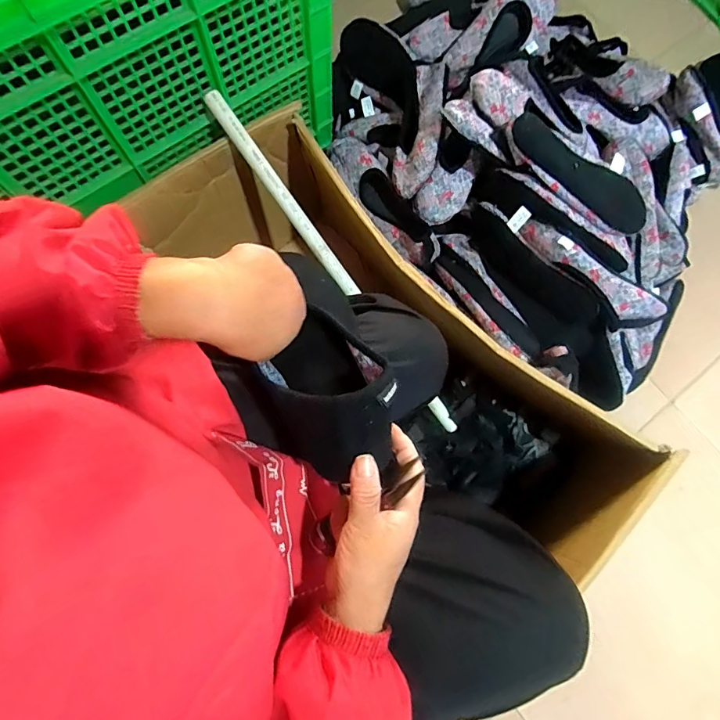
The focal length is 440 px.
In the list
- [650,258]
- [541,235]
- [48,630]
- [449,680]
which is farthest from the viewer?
[650,258]

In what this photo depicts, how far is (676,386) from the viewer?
89.9 cm

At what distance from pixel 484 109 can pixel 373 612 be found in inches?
26.98

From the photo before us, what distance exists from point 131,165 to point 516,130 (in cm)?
55.5

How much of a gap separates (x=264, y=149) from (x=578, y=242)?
51.1 cm

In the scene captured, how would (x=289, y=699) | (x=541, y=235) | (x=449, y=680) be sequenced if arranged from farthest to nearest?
(x=541, y=235) → (x=449, y=680) → (x=289, y=699)

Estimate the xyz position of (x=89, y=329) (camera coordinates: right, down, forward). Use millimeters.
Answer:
(-178, -20, 290)

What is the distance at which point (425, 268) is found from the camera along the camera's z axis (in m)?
0.777

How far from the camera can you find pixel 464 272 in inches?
31.01

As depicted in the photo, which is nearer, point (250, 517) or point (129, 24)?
point (250, 517)

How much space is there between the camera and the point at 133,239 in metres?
0.332

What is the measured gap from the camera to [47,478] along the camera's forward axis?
209 millimetres

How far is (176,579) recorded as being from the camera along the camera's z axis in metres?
0.232

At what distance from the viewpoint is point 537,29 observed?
0.809 m

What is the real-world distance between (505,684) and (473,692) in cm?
3.0

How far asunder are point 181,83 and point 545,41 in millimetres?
879

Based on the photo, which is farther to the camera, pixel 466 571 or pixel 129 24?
pixel 129 24

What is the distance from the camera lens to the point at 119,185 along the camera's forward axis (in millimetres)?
628

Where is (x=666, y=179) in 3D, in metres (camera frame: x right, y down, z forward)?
(0.573, -0.337, 0.824)

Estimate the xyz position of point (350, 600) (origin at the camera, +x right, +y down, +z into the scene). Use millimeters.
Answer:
(-7, 178, 326)

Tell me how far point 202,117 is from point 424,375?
49.8cm

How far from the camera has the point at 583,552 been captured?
0.540m

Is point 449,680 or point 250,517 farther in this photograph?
point 449,680
